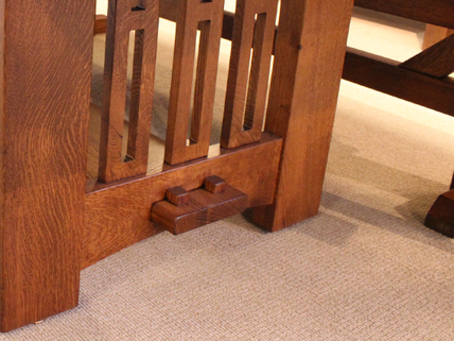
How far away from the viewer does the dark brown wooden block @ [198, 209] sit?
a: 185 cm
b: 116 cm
a: 185 cm
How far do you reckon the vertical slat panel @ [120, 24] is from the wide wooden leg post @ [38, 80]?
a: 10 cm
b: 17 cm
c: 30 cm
b: 17 cm
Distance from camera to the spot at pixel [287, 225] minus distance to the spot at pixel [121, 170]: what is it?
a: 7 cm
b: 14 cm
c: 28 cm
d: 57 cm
c: 28 cm
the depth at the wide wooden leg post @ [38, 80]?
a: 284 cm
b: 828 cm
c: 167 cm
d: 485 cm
c: 167 cm
